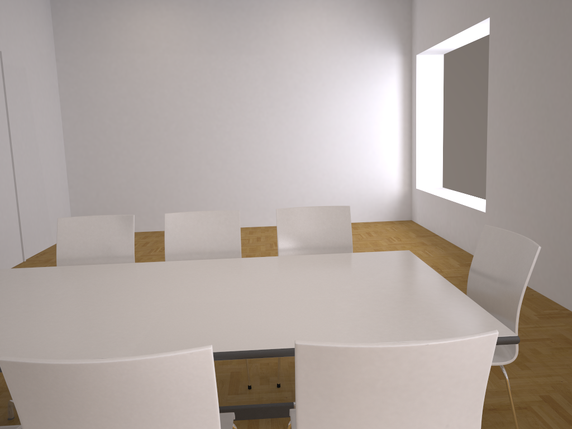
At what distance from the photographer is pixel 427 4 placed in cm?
660

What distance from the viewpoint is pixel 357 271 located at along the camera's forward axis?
241cm

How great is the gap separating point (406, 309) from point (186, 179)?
5953mm

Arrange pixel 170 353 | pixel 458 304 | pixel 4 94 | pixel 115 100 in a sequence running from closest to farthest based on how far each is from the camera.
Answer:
1. pixel 170 353
2. pixel 458 304
3. pixel 4 94
4. pixel 115 100

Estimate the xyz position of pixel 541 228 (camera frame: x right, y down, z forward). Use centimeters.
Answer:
(211, 20, 408)

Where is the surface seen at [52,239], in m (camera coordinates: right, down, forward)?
(-3.19, 0.48, 6.76)

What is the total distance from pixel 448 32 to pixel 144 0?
422 cm

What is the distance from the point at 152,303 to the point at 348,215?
4.90 feet

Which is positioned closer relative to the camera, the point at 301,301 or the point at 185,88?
the point at 301,301

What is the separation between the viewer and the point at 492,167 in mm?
4914

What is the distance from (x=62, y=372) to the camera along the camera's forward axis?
3.55ft

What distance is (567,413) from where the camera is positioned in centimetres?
241

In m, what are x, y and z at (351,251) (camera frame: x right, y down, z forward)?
(0.41, 0.30, 3.12)

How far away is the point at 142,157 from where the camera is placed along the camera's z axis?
7.37m

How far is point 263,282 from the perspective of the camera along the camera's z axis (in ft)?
7.48

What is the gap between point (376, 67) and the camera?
24.1 feet

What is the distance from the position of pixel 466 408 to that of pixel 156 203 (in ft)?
22.0

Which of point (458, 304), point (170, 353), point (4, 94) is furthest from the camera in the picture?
point (4, 94)

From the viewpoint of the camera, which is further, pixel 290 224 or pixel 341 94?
pixel 341 94

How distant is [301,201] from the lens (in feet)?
24.9

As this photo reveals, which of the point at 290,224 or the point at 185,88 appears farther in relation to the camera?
the point at 185,88

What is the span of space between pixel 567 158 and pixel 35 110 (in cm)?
606

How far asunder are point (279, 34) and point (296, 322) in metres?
6.16
